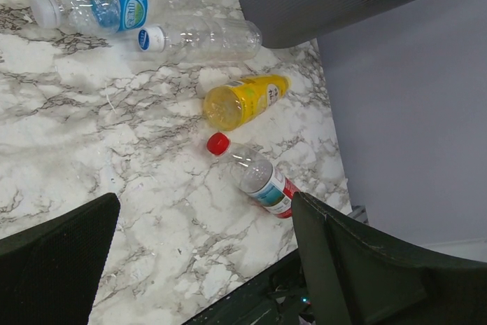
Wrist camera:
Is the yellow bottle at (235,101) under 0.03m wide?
No

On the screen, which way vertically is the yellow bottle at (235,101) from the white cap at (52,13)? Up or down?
down

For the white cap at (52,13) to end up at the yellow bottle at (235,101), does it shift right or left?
right

